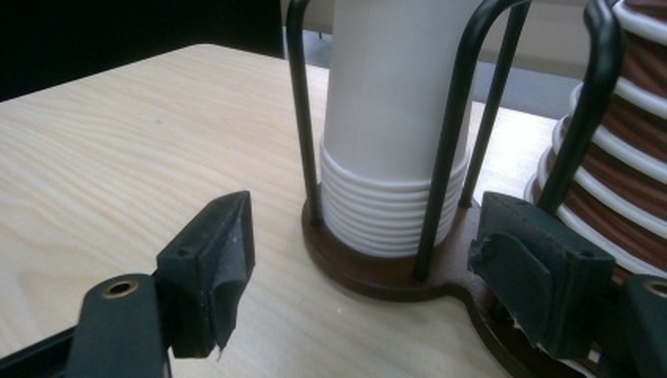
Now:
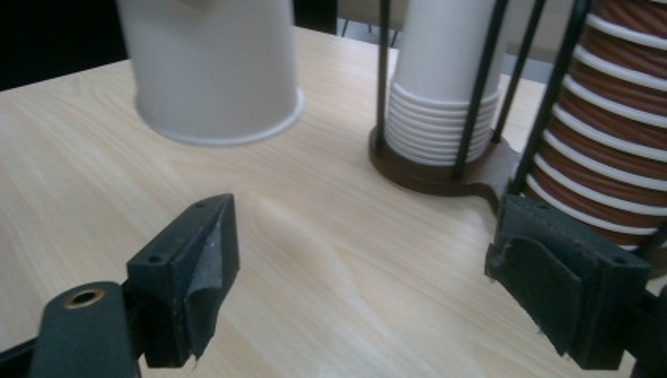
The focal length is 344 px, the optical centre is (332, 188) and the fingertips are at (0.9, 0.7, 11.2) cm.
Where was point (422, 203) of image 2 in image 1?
[375, 319]
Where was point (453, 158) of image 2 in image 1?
[415, 247]
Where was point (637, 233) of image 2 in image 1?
out of view
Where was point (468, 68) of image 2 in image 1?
[424, 139]
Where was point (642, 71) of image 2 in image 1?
out of view
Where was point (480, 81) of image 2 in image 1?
[445, 152]
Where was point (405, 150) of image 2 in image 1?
[348, 237]
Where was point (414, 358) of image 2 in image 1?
out of view
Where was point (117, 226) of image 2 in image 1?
out of view
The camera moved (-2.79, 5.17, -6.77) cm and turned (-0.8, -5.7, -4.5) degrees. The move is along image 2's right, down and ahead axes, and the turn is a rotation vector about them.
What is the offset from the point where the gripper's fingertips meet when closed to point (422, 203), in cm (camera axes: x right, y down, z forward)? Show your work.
Same point in image 1: (375, 319)
Lens distortion: small
With the camera's turn undone = (375, 319) rotated by (0.8, 5.7, 4.5) degrees = (400, 320)
Shift in y = 320 - 203 = 117 px
Pixels from centre = 320 - 188 = 132 px
Depth = (focal length · move down - pixels from centre · move ahead) / shift = (344 · 5.17 - 132 · (-6.77)) / 117 = (1778.48 - (-893.64)) / 117 = 2672.12 / 117 = 22.8 cm
Right of the camera = (x - centre x) · depth / focal length = (422 - 332) · 22.8 / 344 = 6.0 cm
Down from the camera = (y - centre y) · depth / focal length = (203 - 188) · 22.8 / 344 = 1.0 cm
From the fingertips = (right, down, depth) - fingertips = (6.0, 1.0, 22.8) - (0.9, 0.7, 11.2) = (5.1, 0.3, 11.6) cm
Between the fingers? no
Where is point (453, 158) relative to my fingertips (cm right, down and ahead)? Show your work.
Same point in image 1: (415, 247)
Lens distortion: small
With the camera's turn undone = (415, 247) rotated by (0.8, 5.7, 4.5) degrees = (447, 252)
Shift in y = 252 - 158 = 94 px
Pixels from centre = 252 - 188 = 64 px
Depth = (focal length · move down - pixels from centre · move ahead) / shift = (344 · 5.17 - 64 · (-6.77)) / 94 = (1778.48 - (-433.28)) / 94 = 2211.76 / 94 = 23.5 cm
Right of the camera = (x - centre x) · depth / focal length = (453 - 332) · 23.5 / 344 = 8.3 cm
Down from the camera = (y - centre y) · depth / focal length = (158 - 188) · 23.5 / 344 = -2.0 cm
From the fingertips = (right, down, depth) - fingertips = (8.3, -2.0, 23.5) - (0.9, 0.7, 11.2) = (7.4, -2.7, 12.3) cm
Between the fingers? no
